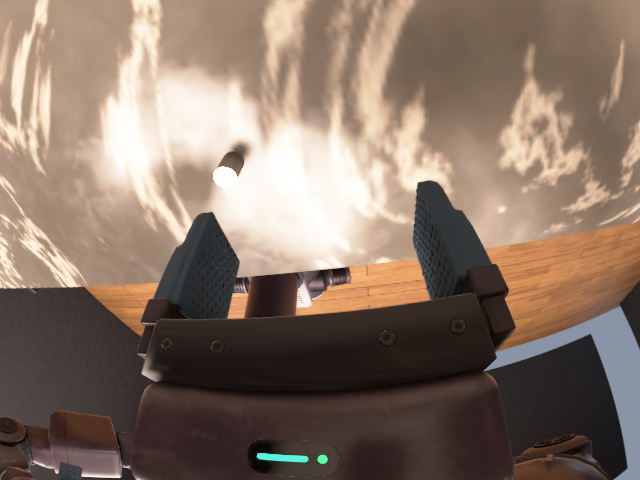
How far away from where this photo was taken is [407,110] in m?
0.155

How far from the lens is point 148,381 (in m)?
2.826

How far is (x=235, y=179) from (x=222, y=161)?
0.016m

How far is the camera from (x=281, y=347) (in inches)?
2.47

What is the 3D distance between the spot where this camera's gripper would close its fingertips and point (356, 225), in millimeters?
99

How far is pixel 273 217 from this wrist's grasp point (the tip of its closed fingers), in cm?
9.5

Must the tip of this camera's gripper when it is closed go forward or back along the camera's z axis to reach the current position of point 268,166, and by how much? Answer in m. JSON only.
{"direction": "forward", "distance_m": 0.054}

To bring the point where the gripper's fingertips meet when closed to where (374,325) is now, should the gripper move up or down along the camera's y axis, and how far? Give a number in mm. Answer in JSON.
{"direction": "down", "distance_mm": 27}

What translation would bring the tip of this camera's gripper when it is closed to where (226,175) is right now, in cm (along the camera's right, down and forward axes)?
(-5.8, -3.5, 3.3)

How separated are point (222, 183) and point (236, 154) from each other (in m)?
0.023

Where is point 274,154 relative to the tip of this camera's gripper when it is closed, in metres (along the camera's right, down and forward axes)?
(-0.030, -0.052, 0.047)

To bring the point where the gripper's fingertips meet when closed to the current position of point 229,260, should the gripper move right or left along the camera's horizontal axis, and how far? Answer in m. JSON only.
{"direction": "left", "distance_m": 0.046}

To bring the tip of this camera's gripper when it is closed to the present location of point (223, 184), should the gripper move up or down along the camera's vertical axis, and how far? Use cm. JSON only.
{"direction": "up", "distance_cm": 3.0}

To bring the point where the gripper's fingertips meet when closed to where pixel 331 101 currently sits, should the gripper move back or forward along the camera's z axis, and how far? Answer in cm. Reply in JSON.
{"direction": "forward", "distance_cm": 2.1}

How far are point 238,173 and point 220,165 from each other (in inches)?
0.52

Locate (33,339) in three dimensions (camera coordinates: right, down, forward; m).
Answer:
(-2.595, 0.901, 1.367)

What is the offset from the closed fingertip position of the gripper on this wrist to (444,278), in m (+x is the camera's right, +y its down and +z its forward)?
(0.045, 0.020, -0.043)

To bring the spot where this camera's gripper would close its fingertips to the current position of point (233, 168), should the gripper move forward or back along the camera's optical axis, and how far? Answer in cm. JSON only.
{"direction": "forward", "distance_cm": 3.3}

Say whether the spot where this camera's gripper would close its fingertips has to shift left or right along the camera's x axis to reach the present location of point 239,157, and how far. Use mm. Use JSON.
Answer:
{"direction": "left", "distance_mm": 53}

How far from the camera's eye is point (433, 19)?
0.111 meters
